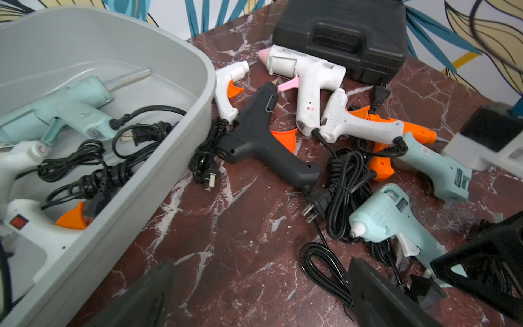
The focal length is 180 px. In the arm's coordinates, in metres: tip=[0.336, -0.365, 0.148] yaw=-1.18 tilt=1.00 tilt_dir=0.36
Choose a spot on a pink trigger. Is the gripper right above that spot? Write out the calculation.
Pink trigger: pixel (291, 84)
Where the gripper would land: (255, 272)
Error right in the picture ≈ 0.058 m
Error up in the picture ≈ 0.265 m
Picture right, in the arm's axes = (cos(yaw), sin(yaw)) = (cos(-1.18), sin(-1.18)) = (0.381, -0.925)
Picture up, in the arm's axes = (-sin(yaw), cos(yaw)) = (0.925, 0.381)
Move = error right × picture right + error up × picture up = 0.058 × (0.381, -0.925) + 0.265 × (0.925, 0.381) = (0.267, 0.047) m
New position = tip + move = (0.336, -0.365) + (0.267, 0.047) = (0.603, -0.318) m
Length of the move = √(0.267² + 0.047²) = 0.271 m
Lined up (within 0.02 m)? 0.271 ≥ 0.02, so no
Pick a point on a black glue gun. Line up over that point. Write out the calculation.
Black glue gun: pixel (251, 141)
Where the gripper would land: (255, 272)
Error right in the picture ≈ -0.009 m
Error up in the picture ≈ 0.144 m
Picture right, in the arm's axes = (cos(yaw), sin(yaw)) = (cos(-1.18), sin(-1.18)) = (0.381, -0.925)
Picture up, in the arm's axes = (-sin(yaw), cos(yaw)) = (0.925, 0.381)
Move = error right × picture right + error up × picture up = -0.009 × (0.381, -0.925) + 0.144 × (0.925, 0.381) = (0.130, 0.063) m
New position = tip + move = (0.336, -0.365) + (0.130, 0.063) = (0.466, -0.302) m
Length of the move = √(0.130² + 0.063²) = 0.144 m
Lined up before the move (within 0.02 m)? 0.144 ≥ 0.02, so no
